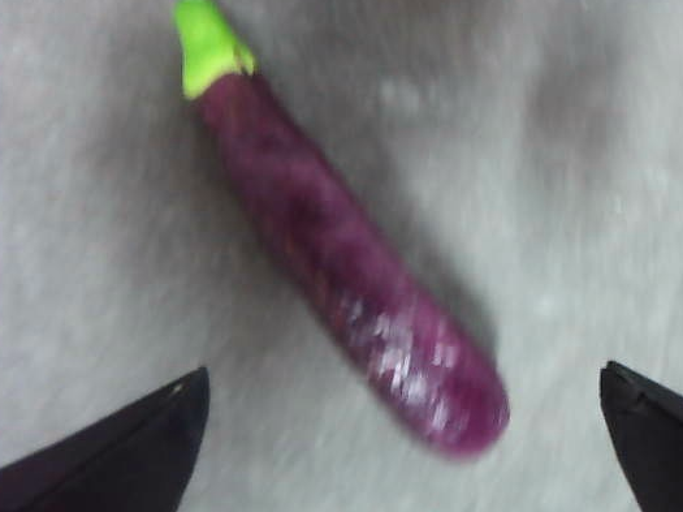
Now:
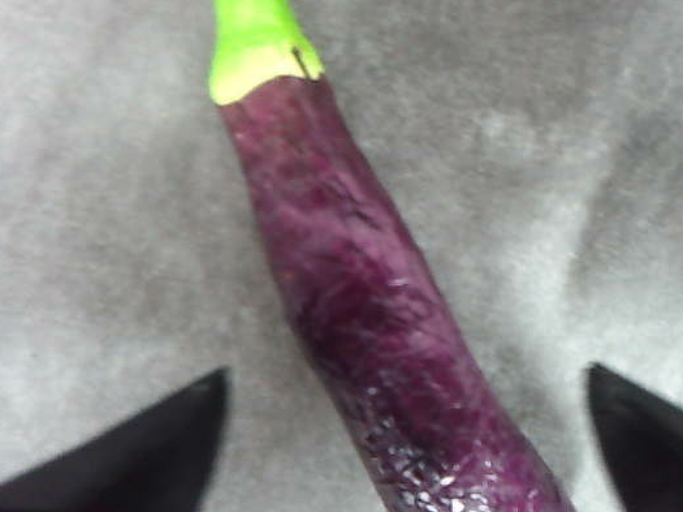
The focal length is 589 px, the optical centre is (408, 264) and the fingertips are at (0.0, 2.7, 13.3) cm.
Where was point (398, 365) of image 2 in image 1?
[332, 249]
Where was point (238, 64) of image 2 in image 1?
[199, 69]
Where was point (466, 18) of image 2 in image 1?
[354, 19]
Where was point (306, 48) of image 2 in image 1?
[242, 54]
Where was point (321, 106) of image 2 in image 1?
[258, 88]
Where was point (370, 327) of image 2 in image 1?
[310, 228]
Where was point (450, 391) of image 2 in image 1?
[371, 268]
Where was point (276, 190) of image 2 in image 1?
[235, 148]
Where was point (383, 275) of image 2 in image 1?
[314, 193]
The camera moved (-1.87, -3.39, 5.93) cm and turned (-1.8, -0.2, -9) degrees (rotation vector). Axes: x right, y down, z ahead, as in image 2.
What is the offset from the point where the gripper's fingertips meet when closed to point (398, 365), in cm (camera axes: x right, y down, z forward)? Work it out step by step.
Match in image 1: (332, 249)
Lens distortion: small
With the camera's turn undone = (332, 249) rotated by (1.8, 0.2, 9) degrees = (339, 219)
Disparity in y = 219 − 365 = -146 px
Pixels from centre = 219 − 264 = -45 px
Depth = (focal length × move down − pixels from centre × move ahead) / disparity = (589 × (-3.39) − (-45) × 5.93) / (-146) = (-1996.71 − (-266.85)) / (-146) = -1729.86 / (-146) = 11.8 cm
Right of the camera = (x − centre x) × depth / focal length = (398 − 408) × 11.8 / 589 = -0.2 cm
Down from the camera = (y − centre y) × depth / focal length = (365 − 264) × 11.8 / 589 = 2.0 cm
From the fingertips = (right, down, depth) − fingertips = (-0.2, 2.0, 11.8) − (0.0, 2.7, 13.3) = (-0.2, -0.7, -1.5) cm
Is that point where the fingertips would close? maybe
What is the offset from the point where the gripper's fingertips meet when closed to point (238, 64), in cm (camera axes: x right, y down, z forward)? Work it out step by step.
Match in image 1: (199, 69)
Lens distortion: small
With the camera's turn undone = (199, 69) rotated by (1.8, 0.2, 9) degrees = (234, 18)
Disparity in y = 18 − 64 = -46 px
Pixels from centre = 18 − 264 = -246 px
Depth = (focal length × move down − pixels from centre × move ahead) / disparity = (589 × (-3.39) − (-246) × 5.93) / (-46) = (-1996.71 − (-1458.78)) / (-46) = -537.93 / (-46) = 11.7 cm
Right of the camera = (x − centre x) × depth / focal length = (238 − 408) × 11.7 / 589 = -3.4 cm
Down from the camera = (y − centre y) × depth / focal length = (64 − 264) × 11.7 / 589 = -4.0 cm
From the fingertips = (right, down, depth) − fingertips = (-3.4, -4.0, 11.7) − (0.0, 2.7, 13.3) = (-3.4, -6.7, -1.6) cm
Is that point where the fingertips would close? no
